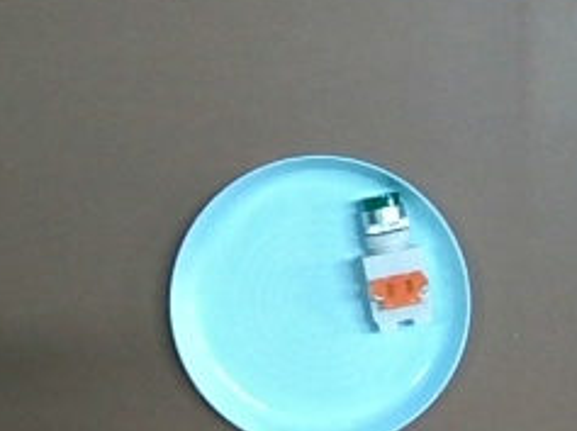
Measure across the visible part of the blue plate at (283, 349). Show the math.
Real span ≈ 18.5 cm
Opposite edges: (171, 303), (471, 303)
Apparent span = 471 − 171 = 300 px
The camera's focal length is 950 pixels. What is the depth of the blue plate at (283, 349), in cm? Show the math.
Distance from the camera = focal length × real span / apparent span = 950 × 18.5 / 300 = 58.6 cm
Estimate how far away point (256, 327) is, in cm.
59.3
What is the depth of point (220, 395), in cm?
59.2
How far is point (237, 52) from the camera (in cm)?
57.3
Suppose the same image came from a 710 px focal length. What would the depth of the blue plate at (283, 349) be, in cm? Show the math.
Distance from the camera = focal length × real span / apparent span = 710 × 18.5 / 300 = 43.8 cm
